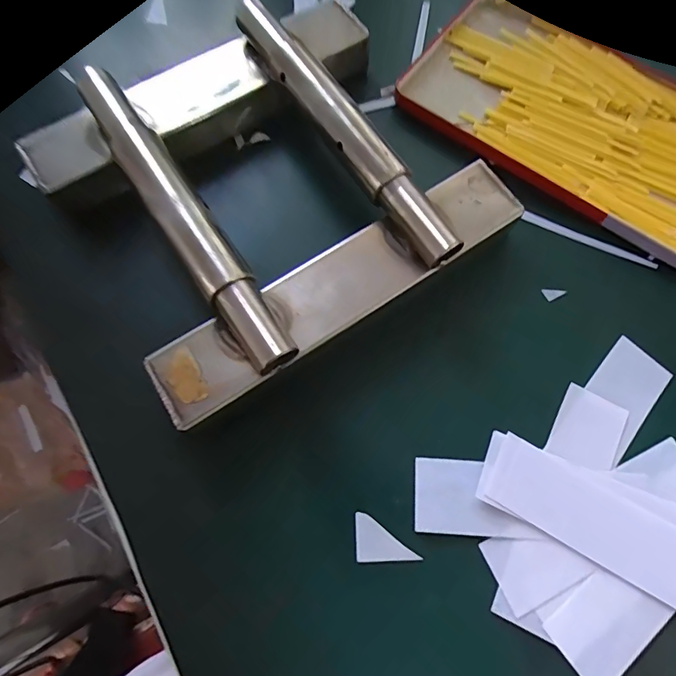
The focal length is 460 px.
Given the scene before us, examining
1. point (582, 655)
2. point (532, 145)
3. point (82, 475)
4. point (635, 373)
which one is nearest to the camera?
point (582, 655)

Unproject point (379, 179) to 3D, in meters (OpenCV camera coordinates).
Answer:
(0.019, -0.075, 0.215)

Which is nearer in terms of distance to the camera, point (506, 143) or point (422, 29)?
point (506, 143)

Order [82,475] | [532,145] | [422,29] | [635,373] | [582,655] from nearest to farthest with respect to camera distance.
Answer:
1. [582,655]
2. [635,373]
3. [532,145]
4. [422,29]
5. [82,475]

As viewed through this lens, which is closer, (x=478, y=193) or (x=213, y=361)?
(x=213, y=361)

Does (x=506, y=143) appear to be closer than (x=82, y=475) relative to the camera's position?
Yes

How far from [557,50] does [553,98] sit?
0.039 metres

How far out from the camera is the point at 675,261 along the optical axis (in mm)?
244

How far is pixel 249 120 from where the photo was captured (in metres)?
0.279

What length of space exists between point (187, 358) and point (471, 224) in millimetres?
150

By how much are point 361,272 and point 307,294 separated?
2.8cm

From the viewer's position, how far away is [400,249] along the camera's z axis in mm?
225

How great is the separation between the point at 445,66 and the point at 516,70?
45 millimetres

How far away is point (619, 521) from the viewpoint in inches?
8.38

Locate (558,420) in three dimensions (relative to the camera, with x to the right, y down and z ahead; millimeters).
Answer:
(108, 41, 224)

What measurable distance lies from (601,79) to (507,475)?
248 millimetres

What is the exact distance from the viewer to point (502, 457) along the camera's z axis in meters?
0.215

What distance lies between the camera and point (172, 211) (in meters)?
0.209

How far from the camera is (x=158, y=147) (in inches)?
9.29

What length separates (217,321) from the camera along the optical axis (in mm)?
211

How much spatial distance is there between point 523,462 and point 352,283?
116 mm

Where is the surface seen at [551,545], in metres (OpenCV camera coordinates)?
(0.099, 0.096, 0.213)

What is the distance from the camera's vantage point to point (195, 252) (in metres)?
0.205
